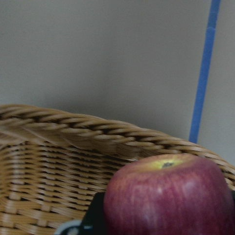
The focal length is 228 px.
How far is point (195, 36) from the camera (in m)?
0.25
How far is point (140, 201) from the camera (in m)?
0.13
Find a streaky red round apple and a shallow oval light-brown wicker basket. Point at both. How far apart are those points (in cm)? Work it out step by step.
Streaky red round apple: at (169, 195), depth ≈ 13.0 cm
Shallow oval light-brown wicker basket: at (45, 147), depth ≈ 21.9 cm
Difference across the image ≈ 11.2 cm
Depth difference = 21.9 − 13.0 = 8.9 cm
Distance = √(difference across the image² + depth difference²) = √(11.2² + 8.9²) = 14.3 cm
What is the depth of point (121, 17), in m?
0.24
